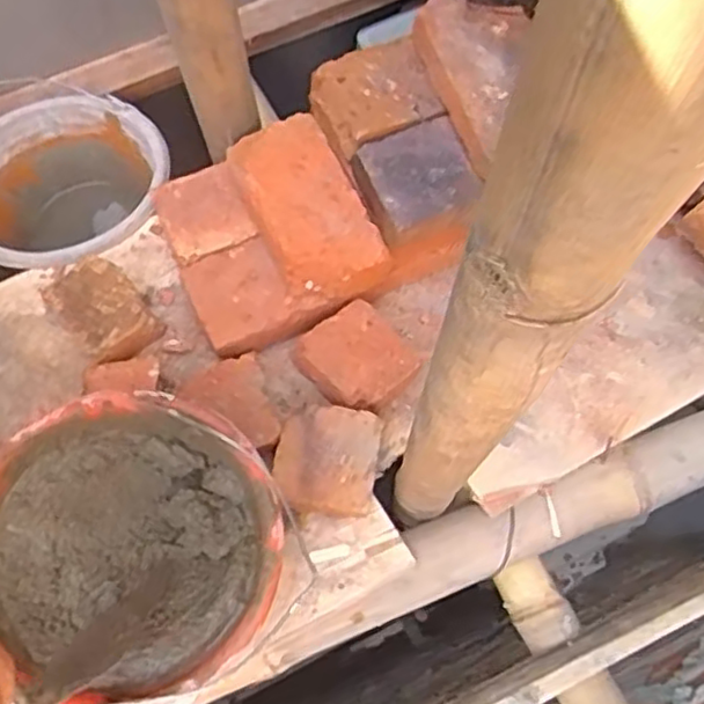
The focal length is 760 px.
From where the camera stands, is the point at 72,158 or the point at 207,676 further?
the point at 72,158

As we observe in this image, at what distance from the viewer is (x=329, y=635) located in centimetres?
71.8

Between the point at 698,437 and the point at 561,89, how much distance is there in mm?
740

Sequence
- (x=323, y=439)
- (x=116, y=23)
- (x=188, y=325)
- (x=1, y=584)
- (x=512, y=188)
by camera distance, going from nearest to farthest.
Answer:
(x=512, y=188) < (x=1, y=584) < (x=323, y=439) < (x=188, y=325) < (x=116, y=23)

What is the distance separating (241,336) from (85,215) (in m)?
0.408

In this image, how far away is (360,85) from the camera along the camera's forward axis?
75.4 centimetres

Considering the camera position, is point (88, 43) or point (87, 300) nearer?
point (87, 300)

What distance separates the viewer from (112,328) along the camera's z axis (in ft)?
2.464

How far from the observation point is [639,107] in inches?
5.83

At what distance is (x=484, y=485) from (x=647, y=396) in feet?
0.716

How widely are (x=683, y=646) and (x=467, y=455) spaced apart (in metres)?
0.741

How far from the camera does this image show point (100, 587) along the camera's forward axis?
61.3 centimetres

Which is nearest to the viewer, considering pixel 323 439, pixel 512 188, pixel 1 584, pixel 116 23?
pixel 512 188

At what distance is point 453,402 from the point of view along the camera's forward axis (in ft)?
1.268

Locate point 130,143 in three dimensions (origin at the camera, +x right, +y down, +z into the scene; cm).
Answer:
(-28.8, -27.1, 98.0)

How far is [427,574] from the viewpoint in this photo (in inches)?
29.11

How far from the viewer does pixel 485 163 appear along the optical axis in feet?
2.318

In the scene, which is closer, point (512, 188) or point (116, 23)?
point (512, 188)

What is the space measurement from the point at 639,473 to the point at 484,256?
0.620m

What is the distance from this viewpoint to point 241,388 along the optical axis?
742 mm

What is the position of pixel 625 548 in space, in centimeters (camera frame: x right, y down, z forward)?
(68.8, 49.3, 189.9)

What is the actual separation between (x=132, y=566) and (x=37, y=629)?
83 millimetres

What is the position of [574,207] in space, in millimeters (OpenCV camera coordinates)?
(56, -36, 189)
